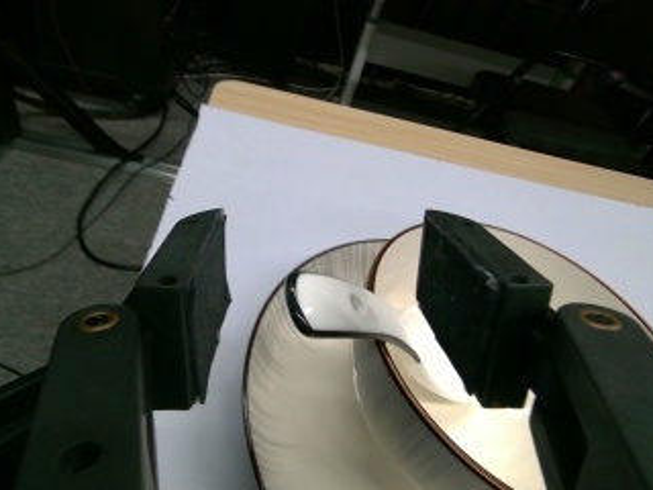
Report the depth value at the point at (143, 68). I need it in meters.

Around 1.395 meters.

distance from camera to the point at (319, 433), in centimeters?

16.8 centimeters.

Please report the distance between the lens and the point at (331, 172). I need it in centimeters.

It's 31.8 centimeters away.

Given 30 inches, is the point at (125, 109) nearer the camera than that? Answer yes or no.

no

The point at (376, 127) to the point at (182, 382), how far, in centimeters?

My estimate is 40.0 centimeters.

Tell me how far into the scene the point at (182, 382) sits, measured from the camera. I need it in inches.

3.0 inches, roughly.

